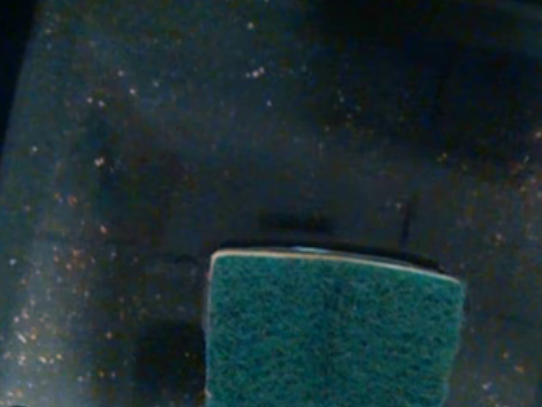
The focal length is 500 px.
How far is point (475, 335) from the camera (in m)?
0.133
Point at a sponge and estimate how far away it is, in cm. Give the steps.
Location: (326, 384)
Endpoints: (205, 388), (445, 401)
Apparent size = √((445 − 205)² + (401 − 388)²) = 240 px
Actual size ≈ 5.1 cm
Depth = focal length × actual size / apparent size = 500 × 5.1 / 240 = 10.6 cm
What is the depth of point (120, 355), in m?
0.138
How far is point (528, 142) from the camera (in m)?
0.133
